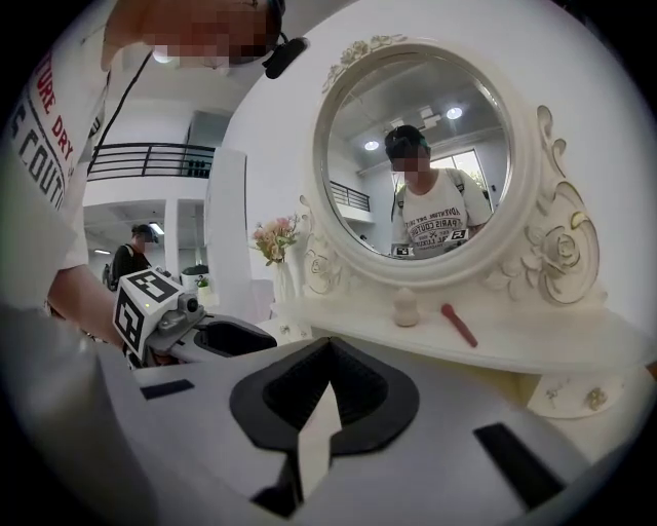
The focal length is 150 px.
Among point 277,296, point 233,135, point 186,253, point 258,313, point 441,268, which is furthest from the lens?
point 186,253

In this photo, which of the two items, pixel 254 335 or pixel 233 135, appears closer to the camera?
pixel 254 335

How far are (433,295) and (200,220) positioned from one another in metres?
4.287

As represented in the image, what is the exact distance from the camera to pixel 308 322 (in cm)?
32.2

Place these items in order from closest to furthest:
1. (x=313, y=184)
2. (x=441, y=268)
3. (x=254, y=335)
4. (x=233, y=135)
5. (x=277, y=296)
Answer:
(x=254, y=335), (x=441, y=268), (x=313, y=184), (x=277, y=296), (x=233, y=135)

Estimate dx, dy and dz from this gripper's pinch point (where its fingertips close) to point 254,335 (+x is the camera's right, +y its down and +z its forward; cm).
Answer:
(-9.7, 4.6, 7.9)

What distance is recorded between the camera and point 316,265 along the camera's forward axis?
440 mm

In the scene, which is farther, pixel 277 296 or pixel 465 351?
pixel 277 296

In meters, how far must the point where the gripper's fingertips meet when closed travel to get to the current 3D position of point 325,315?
0.227

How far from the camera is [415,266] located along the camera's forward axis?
0.847ft

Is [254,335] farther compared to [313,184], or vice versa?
[313,184]

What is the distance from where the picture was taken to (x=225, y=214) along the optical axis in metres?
0.925

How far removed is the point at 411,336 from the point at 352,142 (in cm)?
46.6

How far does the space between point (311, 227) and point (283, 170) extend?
32.3 cm

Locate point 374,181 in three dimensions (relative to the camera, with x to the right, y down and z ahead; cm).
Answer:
(10.3, -19.2, 33.7)

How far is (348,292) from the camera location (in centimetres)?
38.5

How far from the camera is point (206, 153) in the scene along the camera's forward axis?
2.297 metres

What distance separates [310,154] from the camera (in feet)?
1.370

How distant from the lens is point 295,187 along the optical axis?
0.503m

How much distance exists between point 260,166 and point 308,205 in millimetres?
609

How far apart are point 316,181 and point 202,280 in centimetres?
150.8

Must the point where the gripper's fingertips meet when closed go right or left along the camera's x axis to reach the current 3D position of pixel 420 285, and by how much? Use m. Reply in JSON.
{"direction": "right", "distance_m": 0.164}

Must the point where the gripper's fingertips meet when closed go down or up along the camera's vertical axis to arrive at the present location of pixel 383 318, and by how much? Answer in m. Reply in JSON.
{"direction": "down", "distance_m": 0.049}

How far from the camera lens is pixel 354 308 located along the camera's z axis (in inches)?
13.59

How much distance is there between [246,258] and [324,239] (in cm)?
83.5

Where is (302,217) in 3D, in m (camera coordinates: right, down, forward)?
(-0.090, -0.142, 0.475)

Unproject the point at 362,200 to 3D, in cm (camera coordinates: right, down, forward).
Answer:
(7.9, -15.1, 36.3)
